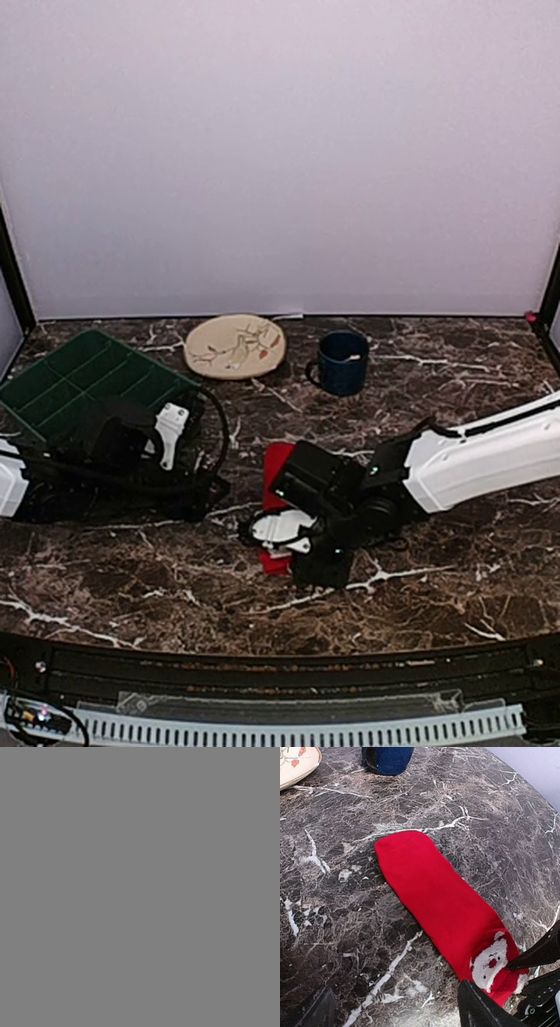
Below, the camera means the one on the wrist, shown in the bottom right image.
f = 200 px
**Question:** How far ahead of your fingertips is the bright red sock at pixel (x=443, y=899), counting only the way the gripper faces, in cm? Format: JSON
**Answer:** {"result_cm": 12.3}

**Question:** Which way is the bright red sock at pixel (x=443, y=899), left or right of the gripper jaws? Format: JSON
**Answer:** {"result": "right"}

